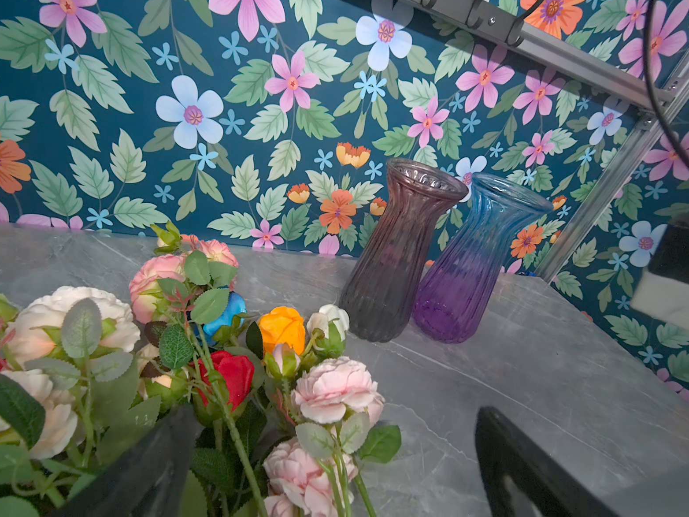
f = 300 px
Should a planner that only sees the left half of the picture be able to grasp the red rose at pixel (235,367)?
yes
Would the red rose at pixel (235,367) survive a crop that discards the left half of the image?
no
